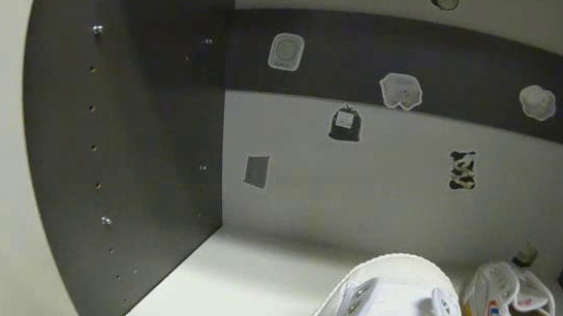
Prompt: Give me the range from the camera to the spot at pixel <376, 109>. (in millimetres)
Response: Approx. 351 millimetres

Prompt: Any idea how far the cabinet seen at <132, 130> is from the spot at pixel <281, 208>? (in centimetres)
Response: Approx. 23 centimetres

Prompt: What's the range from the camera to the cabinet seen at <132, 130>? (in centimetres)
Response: Approx. 25 centimetres

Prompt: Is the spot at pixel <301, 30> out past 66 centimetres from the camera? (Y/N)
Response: N

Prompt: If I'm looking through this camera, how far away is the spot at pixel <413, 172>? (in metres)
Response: Approx. 0.36 metres

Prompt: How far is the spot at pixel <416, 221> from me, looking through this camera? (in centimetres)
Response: Approx. 37 centimetres

